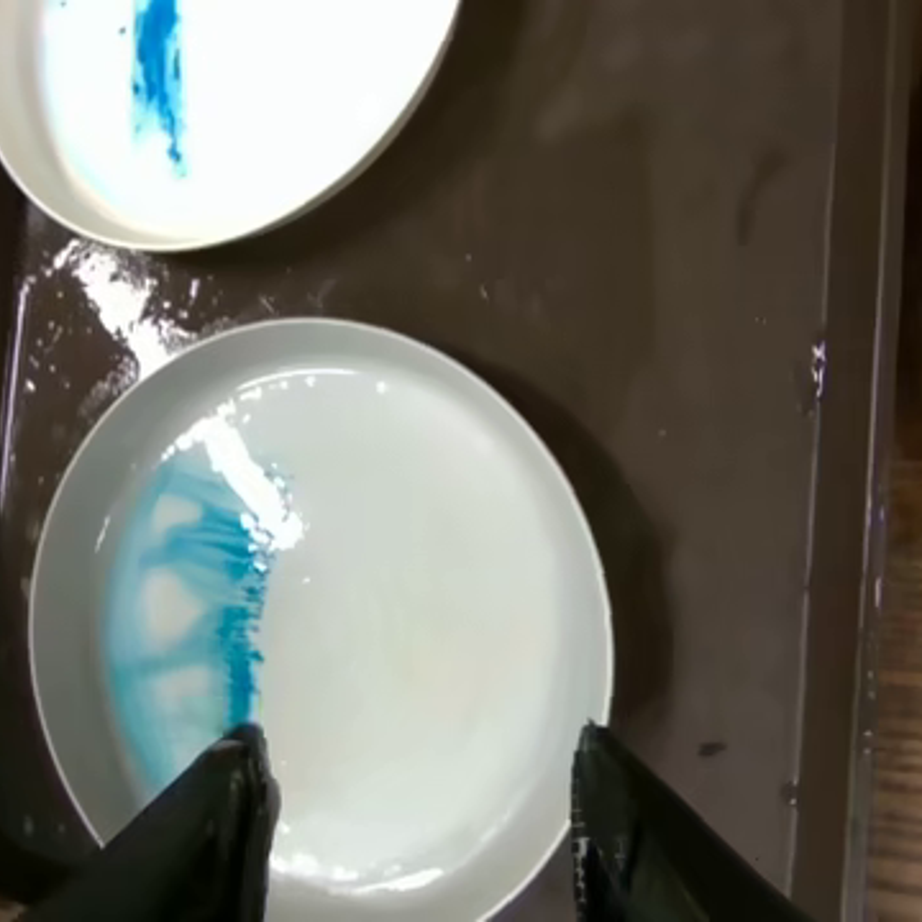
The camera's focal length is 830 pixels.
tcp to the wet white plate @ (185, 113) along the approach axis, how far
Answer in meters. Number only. 0.234
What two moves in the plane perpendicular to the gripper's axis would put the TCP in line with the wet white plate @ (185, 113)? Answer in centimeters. 8.2 left / 6.1 up
